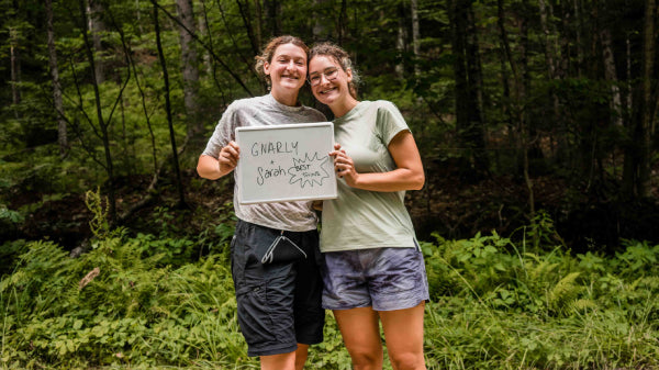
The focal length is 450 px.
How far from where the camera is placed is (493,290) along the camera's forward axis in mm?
4203

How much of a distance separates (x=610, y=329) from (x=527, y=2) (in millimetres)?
8734

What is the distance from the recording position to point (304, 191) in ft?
6.55

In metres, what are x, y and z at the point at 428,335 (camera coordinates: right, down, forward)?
(0.78, 1.18, 3.54)

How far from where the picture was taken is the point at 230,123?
2.15m

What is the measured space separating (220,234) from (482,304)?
10.5 feet

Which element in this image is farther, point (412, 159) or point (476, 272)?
point (476, 272)

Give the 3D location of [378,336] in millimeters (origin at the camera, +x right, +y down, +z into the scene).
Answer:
(241, 746, 2219)

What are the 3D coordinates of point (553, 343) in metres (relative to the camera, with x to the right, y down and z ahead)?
(1.67, 1.18, 3.36)

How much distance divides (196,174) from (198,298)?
4.62m

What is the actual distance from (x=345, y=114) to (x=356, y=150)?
22cm

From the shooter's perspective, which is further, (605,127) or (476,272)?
(605,127)

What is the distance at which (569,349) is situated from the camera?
10.6 ft

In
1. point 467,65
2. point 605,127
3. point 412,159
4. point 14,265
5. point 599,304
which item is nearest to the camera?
point 412,159

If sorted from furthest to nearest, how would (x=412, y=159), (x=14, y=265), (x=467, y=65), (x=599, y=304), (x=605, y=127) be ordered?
(x=467, y=65) → (x=605, y=127) → (x=14, y=265) → (x=599, y=304) → (x=412, y=159)

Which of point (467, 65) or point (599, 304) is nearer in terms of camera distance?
point (599, 304)

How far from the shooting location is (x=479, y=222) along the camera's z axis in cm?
604

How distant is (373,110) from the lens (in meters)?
2.11

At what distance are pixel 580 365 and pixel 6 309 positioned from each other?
4.76 metres

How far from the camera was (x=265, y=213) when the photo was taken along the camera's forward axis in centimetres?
212

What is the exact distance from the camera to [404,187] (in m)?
2.08

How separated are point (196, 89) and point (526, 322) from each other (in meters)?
5.13

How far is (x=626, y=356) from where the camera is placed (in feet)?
10.7
